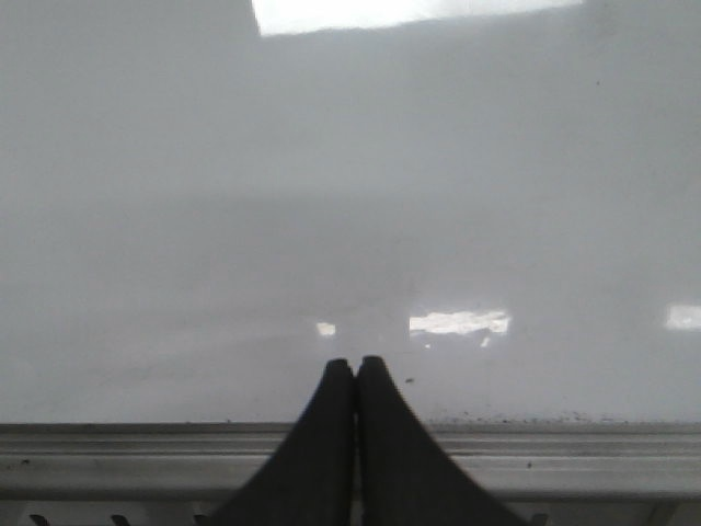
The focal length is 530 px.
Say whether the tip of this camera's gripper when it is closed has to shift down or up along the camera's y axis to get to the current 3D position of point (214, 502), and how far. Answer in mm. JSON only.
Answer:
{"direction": "down", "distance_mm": 41}

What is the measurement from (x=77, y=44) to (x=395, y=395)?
0.149m

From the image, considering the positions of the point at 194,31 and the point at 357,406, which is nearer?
the point at 357,406

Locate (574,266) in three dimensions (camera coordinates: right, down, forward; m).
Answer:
(0.065, 0.005, 0.159)

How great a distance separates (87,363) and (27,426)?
2.5cm

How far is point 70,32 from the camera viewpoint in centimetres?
16.8

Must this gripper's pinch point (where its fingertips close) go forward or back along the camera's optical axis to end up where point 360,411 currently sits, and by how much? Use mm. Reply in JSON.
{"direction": "back", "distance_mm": 28}

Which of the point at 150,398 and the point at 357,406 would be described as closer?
the point at 357,406

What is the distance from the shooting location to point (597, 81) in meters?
0.162

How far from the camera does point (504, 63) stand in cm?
16.3

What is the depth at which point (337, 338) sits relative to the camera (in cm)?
16.1

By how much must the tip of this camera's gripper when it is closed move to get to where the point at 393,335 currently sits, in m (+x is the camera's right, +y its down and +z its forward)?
(0.011, -0.007, 0.043)

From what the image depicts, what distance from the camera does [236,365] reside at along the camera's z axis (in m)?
0.161

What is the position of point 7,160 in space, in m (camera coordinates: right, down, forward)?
(-0.107, -0.028, 0.166)

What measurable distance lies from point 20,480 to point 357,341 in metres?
0.105

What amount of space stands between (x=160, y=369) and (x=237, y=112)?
8.1 cm

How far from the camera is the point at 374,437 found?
0.081m

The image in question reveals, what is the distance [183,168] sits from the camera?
0.541ft

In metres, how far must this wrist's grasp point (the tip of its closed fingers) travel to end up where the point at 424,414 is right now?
0.049

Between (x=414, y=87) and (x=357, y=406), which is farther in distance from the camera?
(x=414, y=87)

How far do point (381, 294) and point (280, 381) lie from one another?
0.040 metres

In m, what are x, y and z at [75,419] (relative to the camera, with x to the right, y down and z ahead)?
(-0.083, 0.050, 0.161)

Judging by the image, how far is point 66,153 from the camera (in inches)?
6.54

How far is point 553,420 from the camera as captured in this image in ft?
0.515
